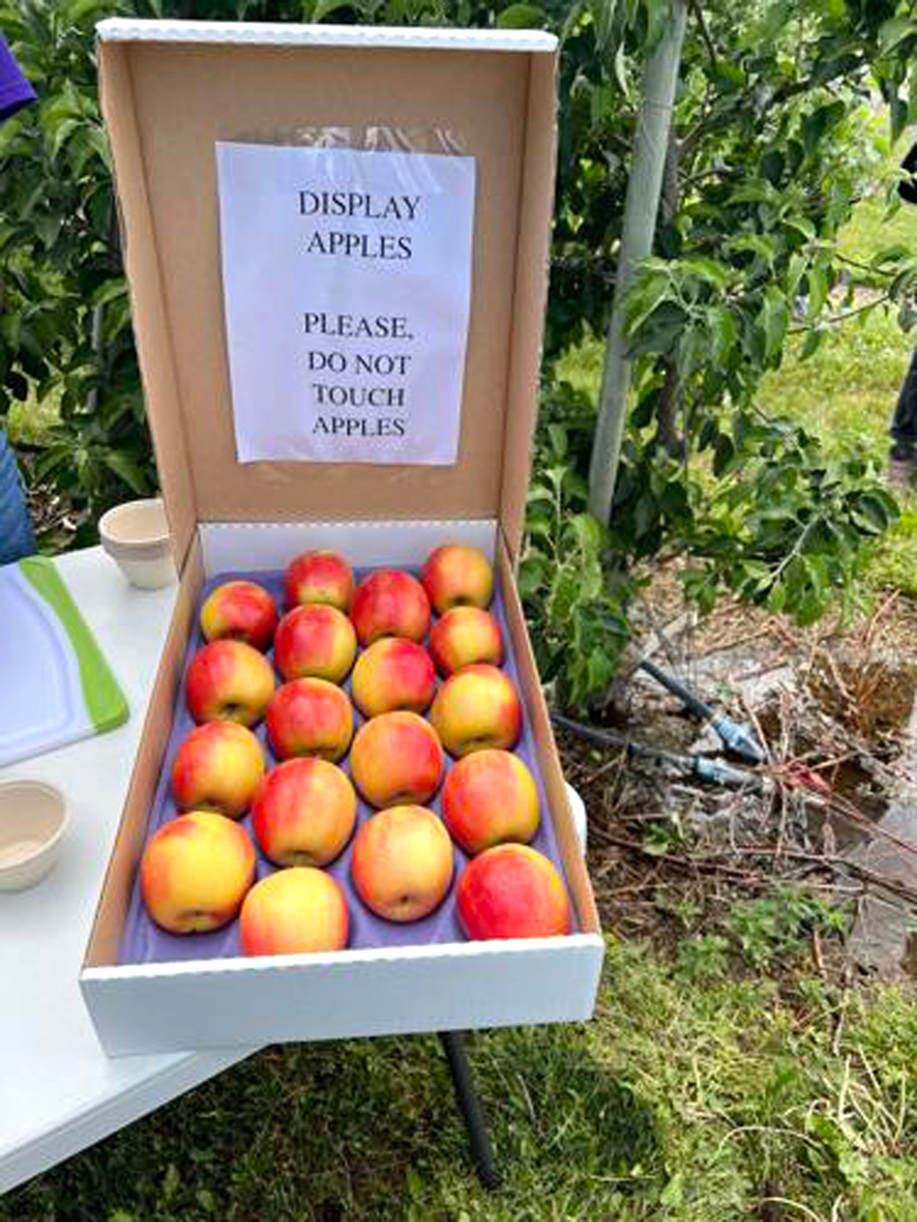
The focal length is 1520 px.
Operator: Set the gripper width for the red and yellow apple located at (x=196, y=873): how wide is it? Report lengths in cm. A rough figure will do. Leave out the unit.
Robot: 8
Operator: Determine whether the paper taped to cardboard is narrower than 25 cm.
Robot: Yes
